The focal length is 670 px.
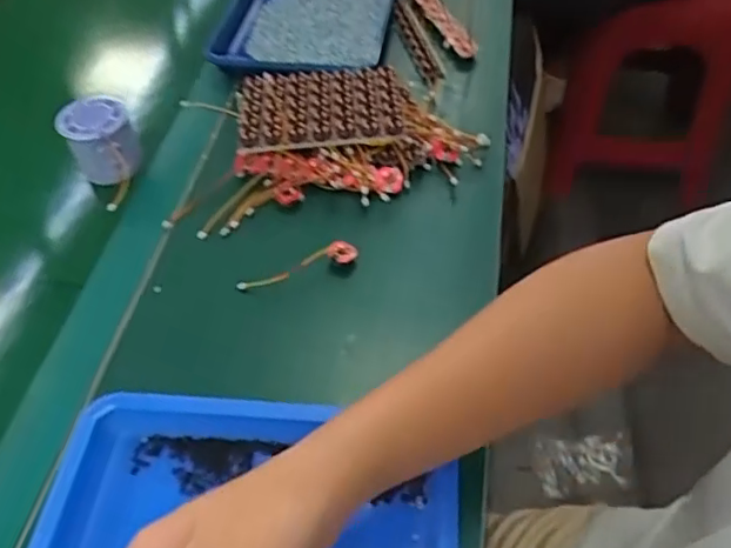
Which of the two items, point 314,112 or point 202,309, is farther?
point 202,309

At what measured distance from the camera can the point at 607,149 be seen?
57.41 inches

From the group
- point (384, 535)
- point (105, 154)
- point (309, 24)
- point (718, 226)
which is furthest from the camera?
point (309, 24)

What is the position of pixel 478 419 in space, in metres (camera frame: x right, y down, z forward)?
(0.057, 0.073, 0.340)

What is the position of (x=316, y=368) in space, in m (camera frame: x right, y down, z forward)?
(-0.050, 0.097, 0.691)

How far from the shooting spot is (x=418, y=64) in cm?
64.8

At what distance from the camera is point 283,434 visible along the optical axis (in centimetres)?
39.6

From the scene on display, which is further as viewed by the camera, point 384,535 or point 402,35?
point 402,35

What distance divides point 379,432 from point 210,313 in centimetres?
39.0

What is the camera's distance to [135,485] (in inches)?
15.22

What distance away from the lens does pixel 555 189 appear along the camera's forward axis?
4.987ft

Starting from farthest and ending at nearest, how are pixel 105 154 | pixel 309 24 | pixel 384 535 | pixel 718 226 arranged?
pixel 309 24, pixel 105 154, pixel 384 535, pixel 718 226

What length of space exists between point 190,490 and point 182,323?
304mm

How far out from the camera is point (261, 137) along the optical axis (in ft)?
1.747

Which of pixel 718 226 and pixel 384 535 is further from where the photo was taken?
pixel 384 535

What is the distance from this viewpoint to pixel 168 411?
395 millimetres

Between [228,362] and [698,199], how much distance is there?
4.711 ft

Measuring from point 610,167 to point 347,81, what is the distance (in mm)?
1080

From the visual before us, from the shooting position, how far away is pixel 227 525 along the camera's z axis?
0.264m

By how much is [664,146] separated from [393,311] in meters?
1.124

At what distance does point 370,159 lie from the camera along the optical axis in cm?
54.3

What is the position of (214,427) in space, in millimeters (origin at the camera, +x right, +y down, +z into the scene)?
(-89, 91, 397)

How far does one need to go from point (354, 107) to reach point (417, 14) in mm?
220
